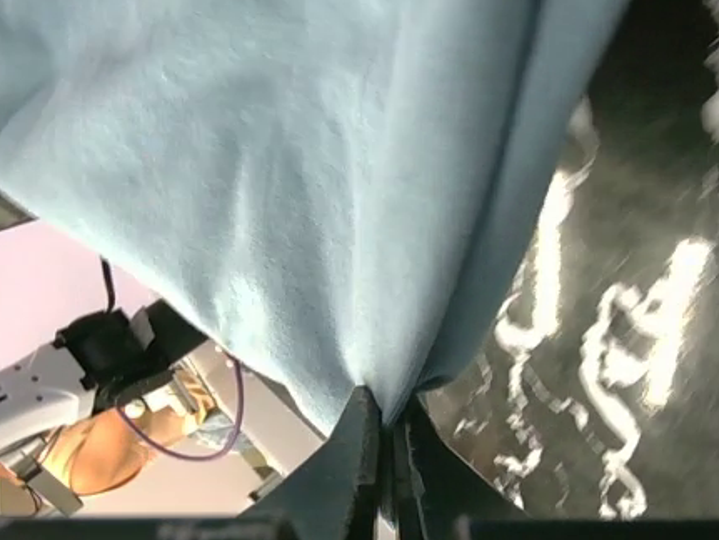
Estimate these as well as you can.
Depth reading at the point at column 586, row 384? Answer in centimetres. Roughly is fine. Format: JSON
Answer:
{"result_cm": 23}
Estimate how far the point at column 586, row 384 lies from the point at column 604, row 77 in the physical scene. Answer in centimetres. Roughly is fine. Format: JSON
Answer:
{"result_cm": 12}
How far back from the lens is the point at column 604, row 77? Answer in centimetres. Roughly is fine. Format: JSON
Answer:
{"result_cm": 15}
Which object, the point at column 74, row 379 or the point at column 406, row 372, has more distance to the camera? Format: JSON
Answer:
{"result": "point at column 74, row 379"}
What's the distance to the point at column 634, row 434 from the camera position? Answer in centimetres. Roughly is fine. Format: JSON
Answer:
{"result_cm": 22}
